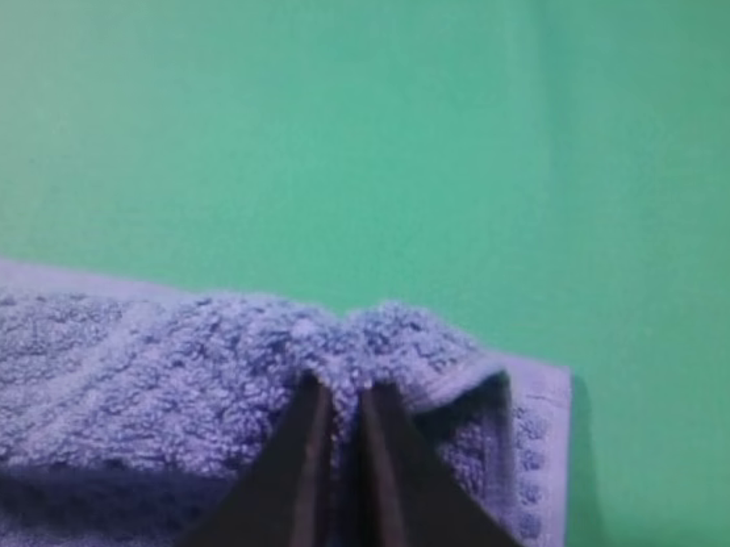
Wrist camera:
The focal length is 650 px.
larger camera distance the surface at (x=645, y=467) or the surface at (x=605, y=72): the surface at (x=605, y=72)
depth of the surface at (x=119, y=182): 23 cm
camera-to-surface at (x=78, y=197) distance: 23 cm
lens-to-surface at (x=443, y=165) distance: 23 cm
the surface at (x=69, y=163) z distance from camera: 24 cm
